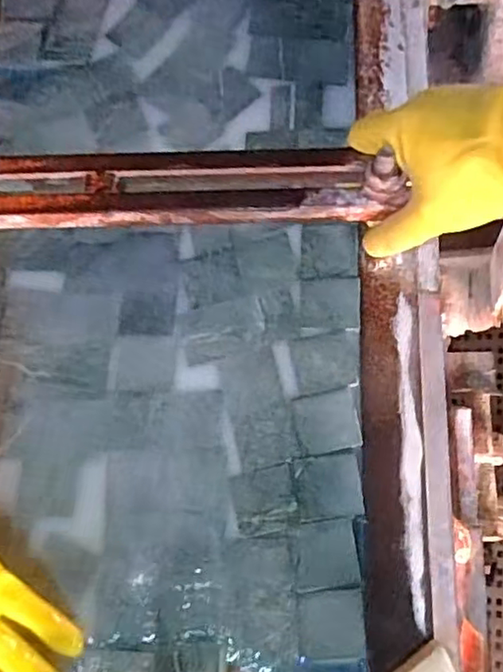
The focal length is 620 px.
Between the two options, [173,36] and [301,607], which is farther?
[173,36]

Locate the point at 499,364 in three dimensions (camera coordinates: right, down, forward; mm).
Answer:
(438, 52, 1054)

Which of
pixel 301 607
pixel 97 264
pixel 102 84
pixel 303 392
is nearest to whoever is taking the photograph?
pixel 301 607

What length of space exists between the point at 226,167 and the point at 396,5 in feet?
0.97

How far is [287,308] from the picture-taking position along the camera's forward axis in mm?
516

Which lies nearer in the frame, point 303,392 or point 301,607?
point 301,607

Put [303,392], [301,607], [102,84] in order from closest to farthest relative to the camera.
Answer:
[301,607] < [303,392] < [102,84]

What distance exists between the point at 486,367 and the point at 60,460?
409mm

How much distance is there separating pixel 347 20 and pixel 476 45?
43.8 cm

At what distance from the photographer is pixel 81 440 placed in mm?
503

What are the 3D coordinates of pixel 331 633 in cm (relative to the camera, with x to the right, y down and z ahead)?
(5.8, 21.6, 42.7)

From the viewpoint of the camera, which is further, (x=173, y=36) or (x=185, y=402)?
(x=173, y=36)

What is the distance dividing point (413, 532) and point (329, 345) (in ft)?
0.52

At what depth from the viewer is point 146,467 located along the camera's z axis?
488 mm

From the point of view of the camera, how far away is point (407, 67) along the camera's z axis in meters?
0.58

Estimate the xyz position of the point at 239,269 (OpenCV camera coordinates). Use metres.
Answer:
(-0.008, -0.053, 0.532)

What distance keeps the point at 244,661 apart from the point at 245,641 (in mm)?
13

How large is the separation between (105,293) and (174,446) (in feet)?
0.47

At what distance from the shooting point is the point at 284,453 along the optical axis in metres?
0.47

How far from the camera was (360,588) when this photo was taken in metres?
0.43

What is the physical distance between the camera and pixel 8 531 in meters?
0.48

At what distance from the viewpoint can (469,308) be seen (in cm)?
55.8

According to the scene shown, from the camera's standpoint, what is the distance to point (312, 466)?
1.533 ft
